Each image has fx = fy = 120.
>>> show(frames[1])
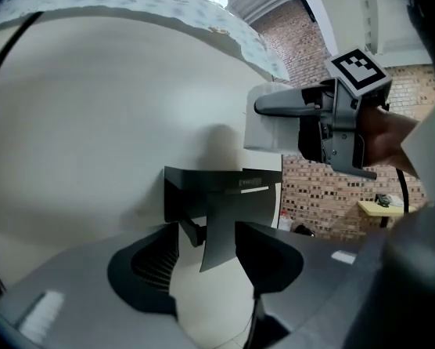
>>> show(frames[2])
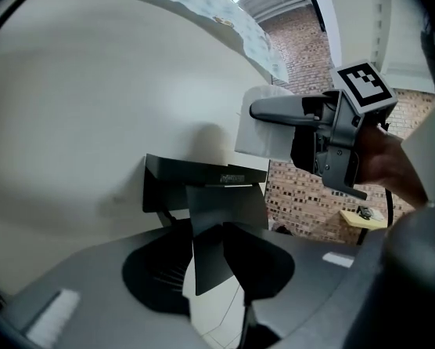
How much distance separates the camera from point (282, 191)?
72.2in
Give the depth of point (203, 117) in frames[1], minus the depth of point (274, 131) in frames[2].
3.0in
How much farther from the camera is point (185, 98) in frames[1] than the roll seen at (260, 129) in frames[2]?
1.9in
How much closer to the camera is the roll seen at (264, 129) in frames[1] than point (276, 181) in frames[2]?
70.2in
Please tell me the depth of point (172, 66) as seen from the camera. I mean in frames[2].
6.3in
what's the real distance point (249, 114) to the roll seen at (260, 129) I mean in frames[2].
1.0in
